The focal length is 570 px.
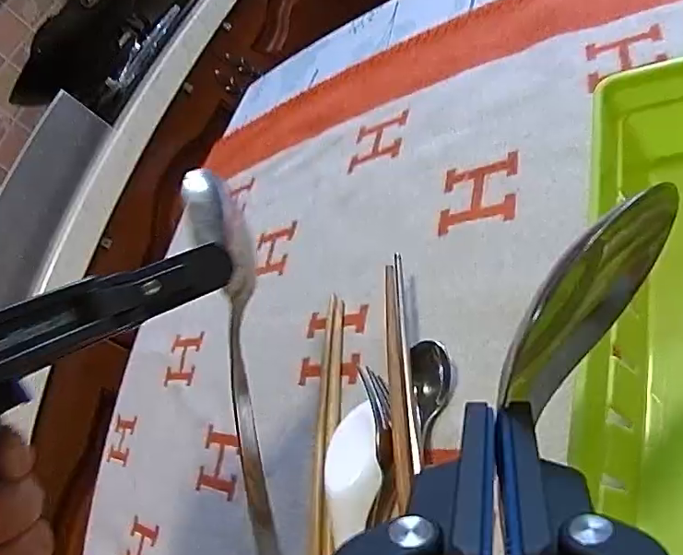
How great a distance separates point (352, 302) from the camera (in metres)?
0.312

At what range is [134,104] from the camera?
640 mm

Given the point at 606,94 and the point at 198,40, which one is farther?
the point at 198,40

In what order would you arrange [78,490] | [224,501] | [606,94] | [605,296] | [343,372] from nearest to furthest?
1. [605,296]
2. [606,94]
3. [343,372]
4. [224,501]
5. [78,490]

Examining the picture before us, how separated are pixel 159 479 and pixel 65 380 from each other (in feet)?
0.762

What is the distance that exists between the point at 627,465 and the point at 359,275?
0.634 ft

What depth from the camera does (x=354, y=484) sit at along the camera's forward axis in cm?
22.7

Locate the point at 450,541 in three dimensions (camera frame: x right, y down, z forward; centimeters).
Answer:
(1.5, 4.2, 8.2)

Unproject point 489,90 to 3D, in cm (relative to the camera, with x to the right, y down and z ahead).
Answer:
(8.5, -11.3, 31.7)

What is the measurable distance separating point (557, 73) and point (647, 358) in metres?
0.182

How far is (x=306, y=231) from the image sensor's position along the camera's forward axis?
38.4cm

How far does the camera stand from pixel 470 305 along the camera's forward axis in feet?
0.817

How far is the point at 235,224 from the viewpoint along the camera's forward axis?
0.815ft

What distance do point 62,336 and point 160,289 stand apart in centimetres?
5.5

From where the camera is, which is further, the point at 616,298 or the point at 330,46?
the point at 330,46

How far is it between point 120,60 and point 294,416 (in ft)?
2.644

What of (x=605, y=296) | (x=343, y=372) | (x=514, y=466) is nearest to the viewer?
(x=514, y=466)

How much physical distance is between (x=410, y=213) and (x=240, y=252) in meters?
0.109

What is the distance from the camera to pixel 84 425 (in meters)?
0.552

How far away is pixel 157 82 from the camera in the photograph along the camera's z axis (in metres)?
0.654

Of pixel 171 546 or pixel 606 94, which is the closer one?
pixel 606 94

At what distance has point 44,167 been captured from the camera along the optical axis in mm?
595

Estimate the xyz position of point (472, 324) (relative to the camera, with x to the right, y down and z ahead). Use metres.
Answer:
(0.057, 0.021, 0.243)
